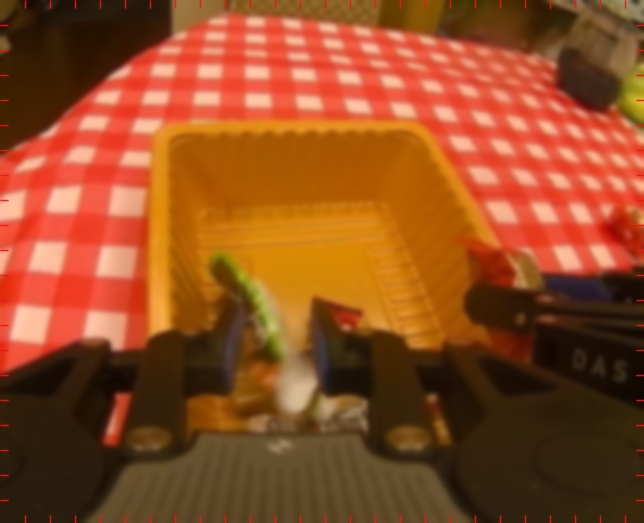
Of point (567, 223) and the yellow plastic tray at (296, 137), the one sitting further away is point (567, 223).
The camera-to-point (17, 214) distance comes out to 30.8 cm.
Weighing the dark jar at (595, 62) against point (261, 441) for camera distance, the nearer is point (261, 441).
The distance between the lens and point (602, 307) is 13.6 cm.
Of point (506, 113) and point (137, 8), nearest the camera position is point (506, 113).
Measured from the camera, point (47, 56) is 181.7 cm away.
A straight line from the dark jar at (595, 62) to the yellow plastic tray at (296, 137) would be 56.3 cm long.
